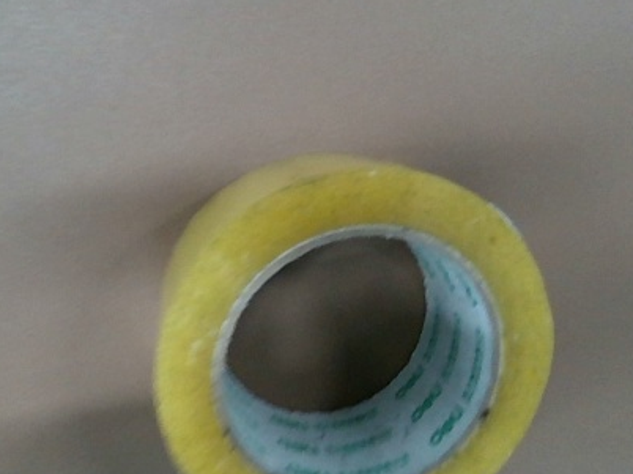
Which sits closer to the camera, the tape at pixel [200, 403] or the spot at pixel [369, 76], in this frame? The tape at pixel [200, 403].
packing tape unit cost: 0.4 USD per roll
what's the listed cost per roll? It's listed at 0.4 USD per roll.
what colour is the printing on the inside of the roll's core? Green
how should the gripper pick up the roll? Put one finger inside the hole and one outside, then pinch the wall of the roll gently.
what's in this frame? A roll of tape on a plain greyish-brown surface, partly cut off at the bottom of the view.
